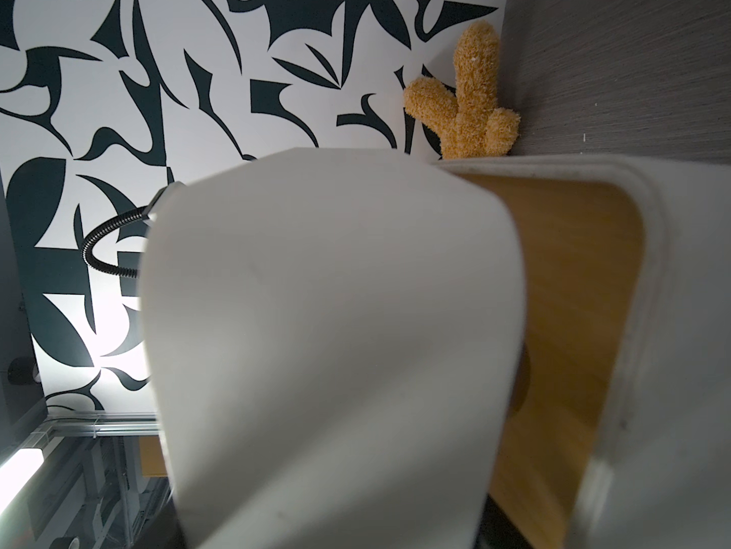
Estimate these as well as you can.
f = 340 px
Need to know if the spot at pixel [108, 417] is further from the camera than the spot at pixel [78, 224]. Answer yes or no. Yes
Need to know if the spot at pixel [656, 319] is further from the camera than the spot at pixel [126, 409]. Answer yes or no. No
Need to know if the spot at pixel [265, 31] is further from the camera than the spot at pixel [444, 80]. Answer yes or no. No
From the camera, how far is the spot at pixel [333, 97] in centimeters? 67.9 cm
